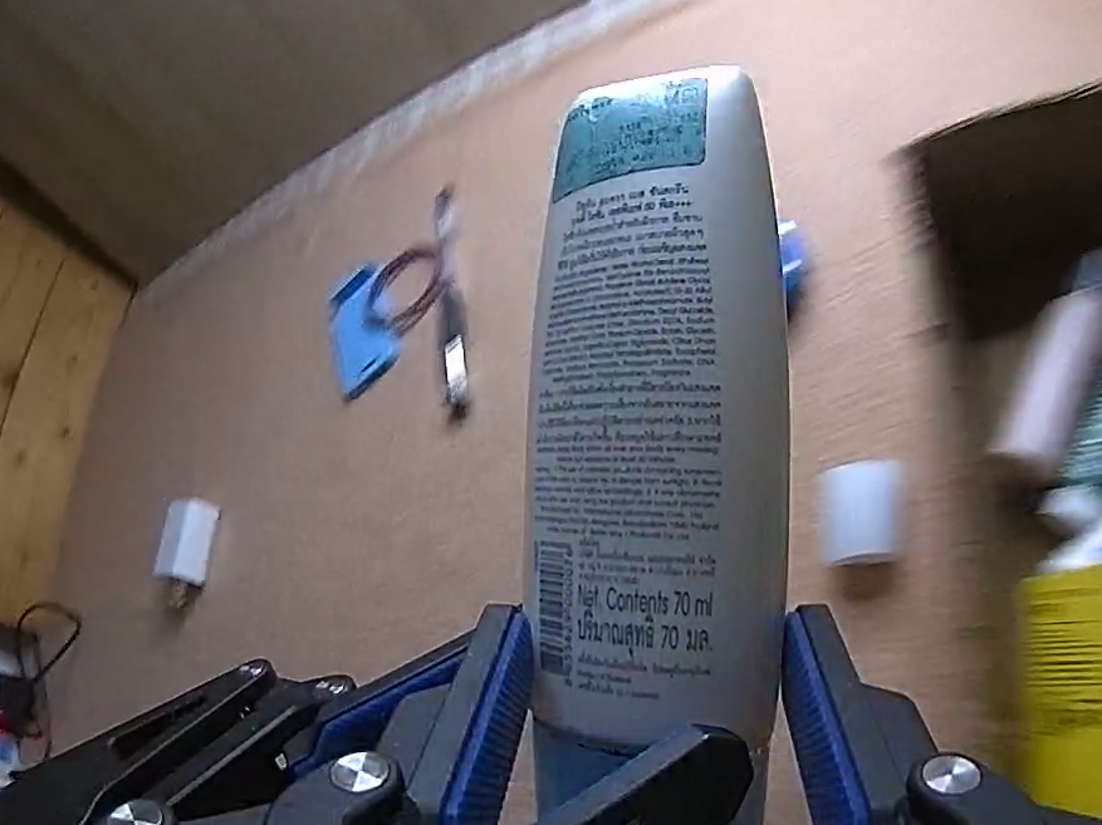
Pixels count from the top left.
Prompt: For my lab report, what is the width of the small white cylinder in mm? Just the number.
Response: 25

Prompt: Please compare the small white cylinder and the white charger and say which is nearer to the camera.
Response: small white cylinder

Prompt: The white charger at (187, 549) is how far from the small white cylinder at (860, 514) in mm? Just the number.
Response: 372

